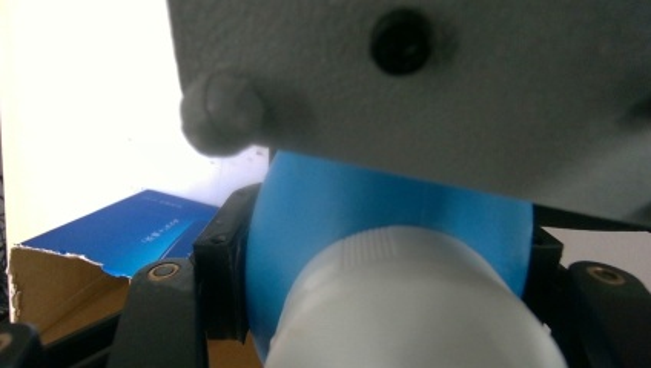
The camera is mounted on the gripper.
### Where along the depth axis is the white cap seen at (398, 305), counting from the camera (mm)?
Approximately 45 mm

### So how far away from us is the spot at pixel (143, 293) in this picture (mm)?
Approximately 61 mm

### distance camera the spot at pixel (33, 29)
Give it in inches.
Approximately 14.2 in

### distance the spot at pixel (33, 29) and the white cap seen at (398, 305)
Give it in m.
Approximately 0.494 m

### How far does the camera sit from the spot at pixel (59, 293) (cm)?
Approximately 30.0 cm

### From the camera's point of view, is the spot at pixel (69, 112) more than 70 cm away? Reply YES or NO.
NO

